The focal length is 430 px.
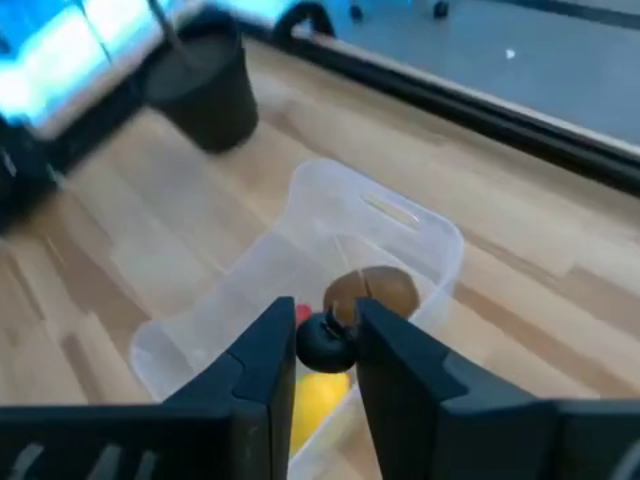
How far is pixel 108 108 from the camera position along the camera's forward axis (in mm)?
589

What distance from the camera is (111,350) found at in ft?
1.262

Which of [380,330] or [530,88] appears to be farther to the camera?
[530,88]

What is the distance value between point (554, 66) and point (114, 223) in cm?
159.6

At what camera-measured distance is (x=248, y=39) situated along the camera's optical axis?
602 millimetres

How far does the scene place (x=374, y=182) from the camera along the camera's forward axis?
405 millimetres

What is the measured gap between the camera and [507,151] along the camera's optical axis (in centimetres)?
38.4

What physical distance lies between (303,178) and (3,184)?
1.225ft

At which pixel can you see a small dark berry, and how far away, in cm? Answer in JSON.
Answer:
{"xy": [323, 348], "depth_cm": 10.4}

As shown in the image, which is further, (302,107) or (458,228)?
(302,107)

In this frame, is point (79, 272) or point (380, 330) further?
point (79, 272)

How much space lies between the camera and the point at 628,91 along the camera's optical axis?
1406mm

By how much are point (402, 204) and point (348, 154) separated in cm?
8.8

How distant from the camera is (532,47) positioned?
161.8cm

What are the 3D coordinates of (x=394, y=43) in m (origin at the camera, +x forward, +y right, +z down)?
(1.847, 0.309, -0.831)

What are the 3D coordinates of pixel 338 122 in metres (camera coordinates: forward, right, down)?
(0.464, 0.018, -0.126)

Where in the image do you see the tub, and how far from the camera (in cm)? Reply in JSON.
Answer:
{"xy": [388, 228], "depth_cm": 37.5}

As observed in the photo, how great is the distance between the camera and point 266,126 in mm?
493

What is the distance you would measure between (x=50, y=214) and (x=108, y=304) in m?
0.195
